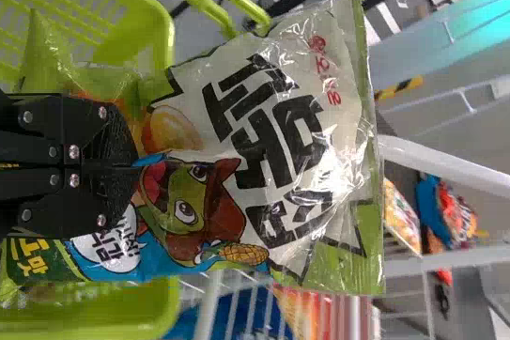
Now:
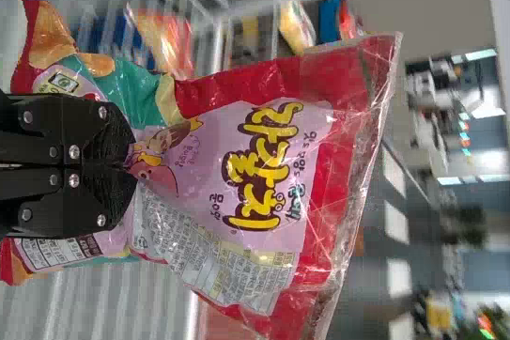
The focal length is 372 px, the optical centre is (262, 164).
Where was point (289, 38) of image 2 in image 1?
[395, 232]
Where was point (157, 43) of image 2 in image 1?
[299, 323]
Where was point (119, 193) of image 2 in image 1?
on the gripper
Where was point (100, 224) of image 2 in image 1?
on the gripper
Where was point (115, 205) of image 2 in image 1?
on the gripper
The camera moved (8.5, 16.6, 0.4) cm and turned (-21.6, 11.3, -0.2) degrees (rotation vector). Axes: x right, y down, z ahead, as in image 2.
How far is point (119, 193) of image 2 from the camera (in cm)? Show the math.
Match in image 1: it moves with the camera, so can't triangulate
Depth by eye ≈ 15.6 cm
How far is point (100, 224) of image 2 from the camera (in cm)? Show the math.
Match in image 1: it moves with the camera, so can't triangulate
Depth by eye ≈ 14.5 cm
